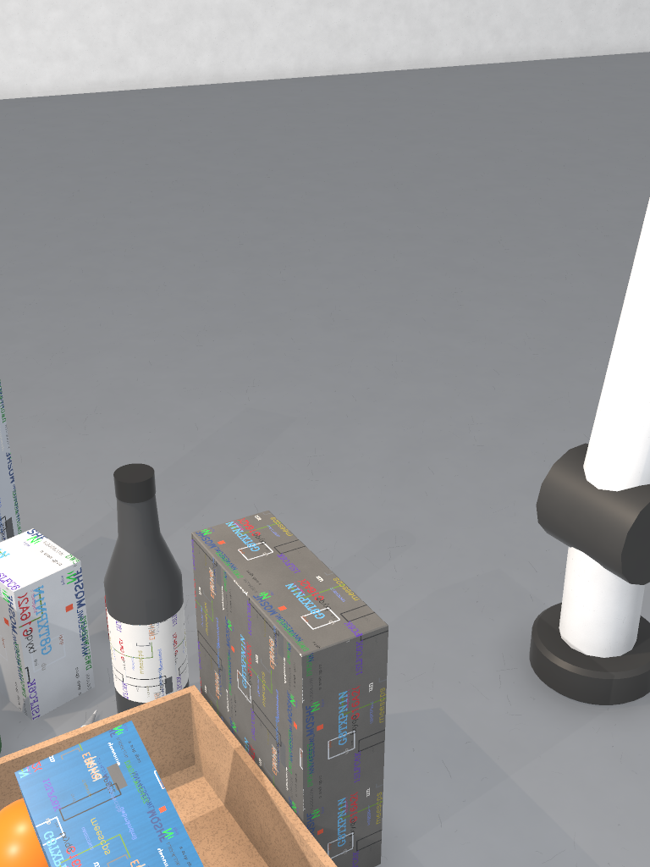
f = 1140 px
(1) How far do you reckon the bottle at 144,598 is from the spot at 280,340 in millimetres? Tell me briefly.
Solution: Straight-line distance, the bottle at 144,598 to the spot at 280,340: 862mm.
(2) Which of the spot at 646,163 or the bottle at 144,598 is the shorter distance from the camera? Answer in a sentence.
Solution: Of the spot at 646,163 and the bottle at 144,598, the one in front from the camera's view is the bottle at 144,598.
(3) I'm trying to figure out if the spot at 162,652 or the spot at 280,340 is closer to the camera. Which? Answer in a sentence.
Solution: Between the spot at 280,340 and the spot at 162,652, the nearer to the camera turns out to be the spot at 162,652.
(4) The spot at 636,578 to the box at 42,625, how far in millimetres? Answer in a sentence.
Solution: Going straight from the spot at 636,578 to the box at 42,625 covers 475mm.
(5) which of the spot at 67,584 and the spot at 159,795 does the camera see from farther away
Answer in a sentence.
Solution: Between the spot at 67,584 and the spot at 159,795, the one lying at greater depth is the spot at 67,584.
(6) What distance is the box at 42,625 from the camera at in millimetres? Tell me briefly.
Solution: The box at 42,625 is at a depth of 914mm.
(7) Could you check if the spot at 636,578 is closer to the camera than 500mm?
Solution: nope
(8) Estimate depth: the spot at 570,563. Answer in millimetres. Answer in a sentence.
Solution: In camera coordinates, the spot at 570,563 has a depth of 951mm.
